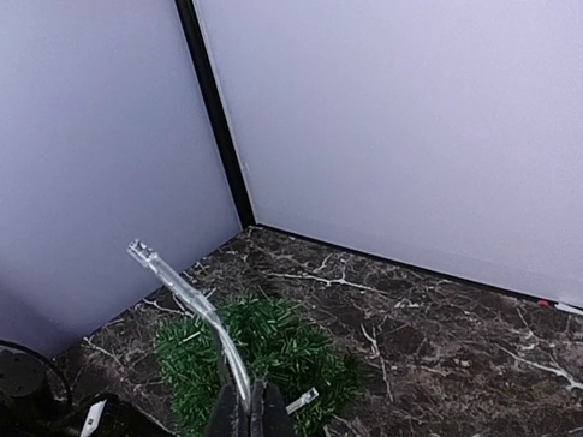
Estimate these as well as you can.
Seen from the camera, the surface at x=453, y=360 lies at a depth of 22.5 inches.
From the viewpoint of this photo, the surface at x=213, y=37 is 34.7 inches away.
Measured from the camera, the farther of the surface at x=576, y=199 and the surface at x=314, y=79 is the surface at x=314, y=79.
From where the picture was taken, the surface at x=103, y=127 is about 31.2 inches away.
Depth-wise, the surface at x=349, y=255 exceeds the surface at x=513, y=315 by 10.3 inches.
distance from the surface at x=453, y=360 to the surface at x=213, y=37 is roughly 32.5 inches
